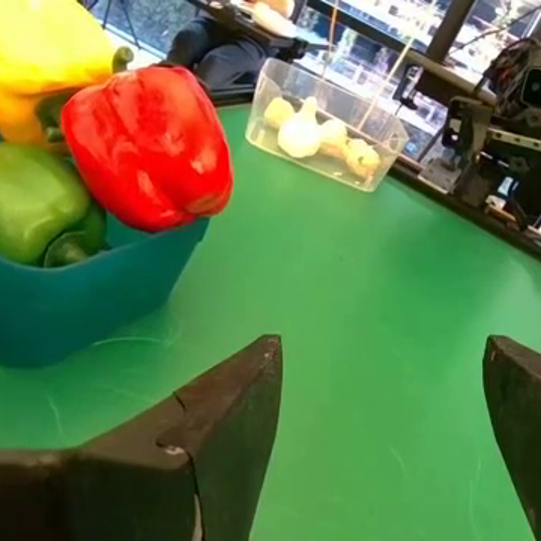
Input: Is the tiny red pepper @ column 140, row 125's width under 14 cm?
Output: yes
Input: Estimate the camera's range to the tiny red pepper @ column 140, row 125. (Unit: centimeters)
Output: 22.6 cm
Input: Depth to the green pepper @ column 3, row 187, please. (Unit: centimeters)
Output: 22.6 cm
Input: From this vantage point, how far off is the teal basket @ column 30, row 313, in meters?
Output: 0.213 m
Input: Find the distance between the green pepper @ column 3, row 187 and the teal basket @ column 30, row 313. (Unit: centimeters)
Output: 6.3 cm
